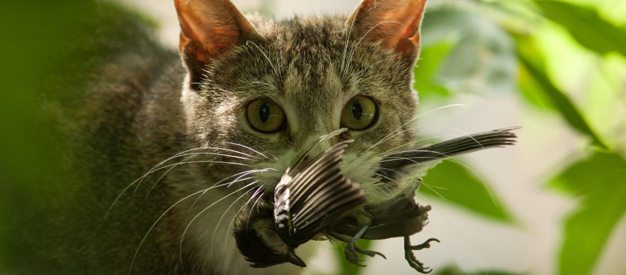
Depth of the green leaf seen at (551, 90) from the viewer? Use cm.
41.8 centimetres

Could you estimate how far the surface at (395, 26) is from the camera? Use cm.
37.0 centimetres

camera to the surface at (159, 185) distance pls
Use cm.
36.5 centimetres

what is distance between the surface at (159, 185) and the green leaf seen at (551, 90)
Use cm.
20.1 centimetres

